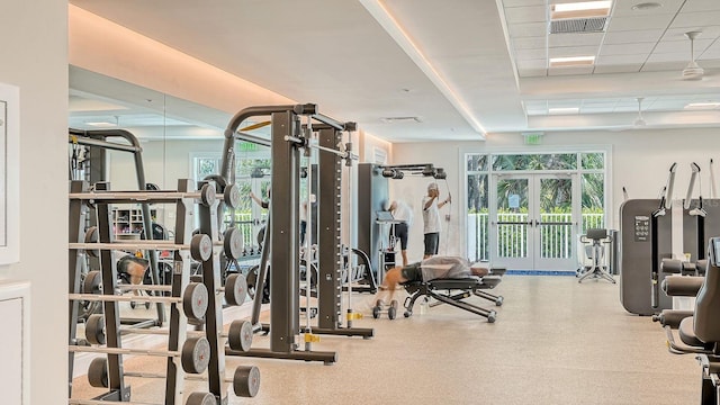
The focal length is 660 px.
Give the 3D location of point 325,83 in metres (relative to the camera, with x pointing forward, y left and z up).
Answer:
(6.93, 0.36, 1.25)

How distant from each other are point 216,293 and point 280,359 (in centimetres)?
170

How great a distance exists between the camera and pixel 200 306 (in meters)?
3.03

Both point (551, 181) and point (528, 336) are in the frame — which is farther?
point (551, 181)

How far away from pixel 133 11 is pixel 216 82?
1980 mm

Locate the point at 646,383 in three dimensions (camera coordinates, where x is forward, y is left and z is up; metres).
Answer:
(4.36, -1.89, -1.19)

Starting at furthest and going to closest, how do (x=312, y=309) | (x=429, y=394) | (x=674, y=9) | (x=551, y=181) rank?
(x=551, y=181), (x=312, y=309), (x=674, y=9), (x=429, y=394)

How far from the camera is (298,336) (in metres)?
4.94

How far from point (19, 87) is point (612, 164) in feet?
40.5

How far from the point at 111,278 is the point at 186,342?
810 mm

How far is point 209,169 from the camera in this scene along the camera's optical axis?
635cm

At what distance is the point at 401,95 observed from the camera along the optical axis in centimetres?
756

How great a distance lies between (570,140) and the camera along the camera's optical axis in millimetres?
12445

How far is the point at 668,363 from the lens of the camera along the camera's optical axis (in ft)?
16.1

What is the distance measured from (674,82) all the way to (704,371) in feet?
19.8

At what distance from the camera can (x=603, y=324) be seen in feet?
21.6

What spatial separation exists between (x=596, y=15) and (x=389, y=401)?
387 cm

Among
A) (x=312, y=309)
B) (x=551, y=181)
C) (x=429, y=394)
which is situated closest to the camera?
(x=429, y=394)

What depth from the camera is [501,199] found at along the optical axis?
12.9 meters

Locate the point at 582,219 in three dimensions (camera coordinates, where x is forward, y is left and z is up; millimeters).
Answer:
(12438, -4193, -329)

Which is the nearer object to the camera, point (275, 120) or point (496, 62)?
point (275, 120)

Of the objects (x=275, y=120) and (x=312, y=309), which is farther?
(x=312, y=309)

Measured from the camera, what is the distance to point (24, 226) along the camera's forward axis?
1117mm
